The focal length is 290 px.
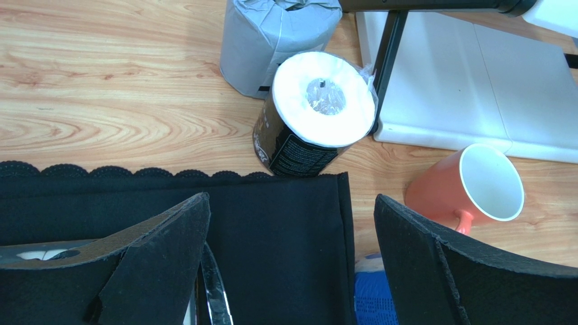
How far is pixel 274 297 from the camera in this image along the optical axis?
28.3 cm

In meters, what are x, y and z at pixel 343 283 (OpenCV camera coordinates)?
(0.053, 0.123, 0.303)

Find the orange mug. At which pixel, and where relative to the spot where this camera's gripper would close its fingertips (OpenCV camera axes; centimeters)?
[441, 192], offset (16.1, 1.1, 16.6)

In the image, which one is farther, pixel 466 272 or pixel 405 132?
pixel 405 132

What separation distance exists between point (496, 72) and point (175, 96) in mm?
519

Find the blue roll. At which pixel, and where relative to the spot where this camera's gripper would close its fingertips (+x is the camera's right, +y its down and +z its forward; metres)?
[373,298], offset (0.076, 0.107, 0.125)

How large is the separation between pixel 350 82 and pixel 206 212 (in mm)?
196

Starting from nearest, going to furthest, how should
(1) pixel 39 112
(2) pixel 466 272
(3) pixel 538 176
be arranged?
(2) pixel 466 272 → (1) pixel 39 112 → (3) pixel 538 176

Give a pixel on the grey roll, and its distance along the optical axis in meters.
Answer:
(278, 34), 0.265 meters

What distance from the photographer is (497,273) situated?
0.061 m

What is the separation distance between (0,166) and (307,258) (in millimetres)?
293

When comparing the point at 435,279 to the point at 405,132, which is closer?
the point at 435,279

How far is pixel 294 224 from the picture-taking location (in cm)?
30.7

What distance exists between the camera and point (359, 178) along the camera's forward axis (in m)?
0.368

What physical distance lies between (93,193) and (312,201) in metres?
0.209

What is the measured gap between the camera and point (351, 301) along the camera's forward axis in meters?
0.298

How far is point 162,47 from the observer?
0.348 metres

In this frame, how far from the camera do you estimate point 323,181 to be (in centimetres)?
32.3

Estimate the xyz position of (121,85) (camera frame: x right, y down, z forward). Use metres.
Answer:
(-0.187, -0.086, 0.317)

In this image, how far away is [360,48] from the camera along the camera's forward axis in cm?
44.2
